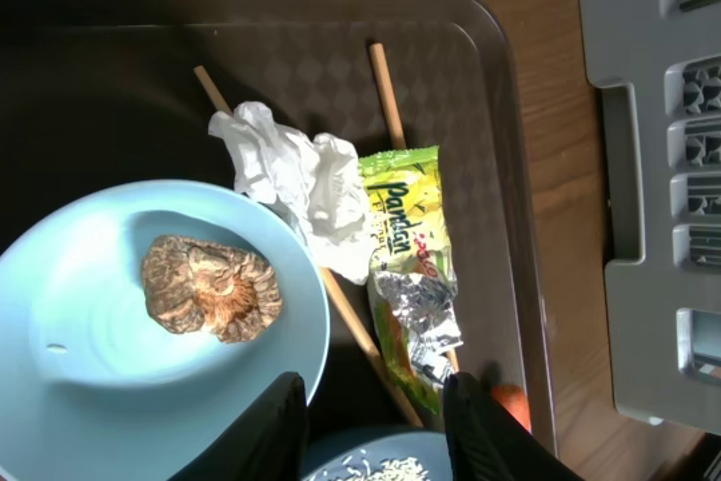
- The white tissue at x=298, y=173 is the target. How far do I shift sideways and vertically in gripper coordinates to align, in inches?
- Left 1.2in; up 0.8in
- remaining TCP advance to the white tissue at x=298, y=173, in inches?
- Approximately 3.7in
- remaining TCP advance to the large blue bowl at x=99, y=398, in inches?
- Approximately 2.5in
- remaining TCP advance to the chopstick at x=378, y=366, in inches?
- Approximately 5.0in
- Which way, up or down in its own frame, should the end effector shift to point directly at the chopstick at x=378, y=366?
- Down
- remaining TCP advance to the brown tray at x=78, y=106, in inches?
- Approximately 4.2in
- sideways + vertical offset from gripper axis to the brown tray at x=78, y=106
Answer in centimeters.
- Left 11.9cm; up 4.5cm
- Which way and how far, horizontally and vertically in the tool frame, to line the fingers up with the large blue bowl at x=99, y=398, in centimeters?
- Left 11.6cm; down 6.7cm
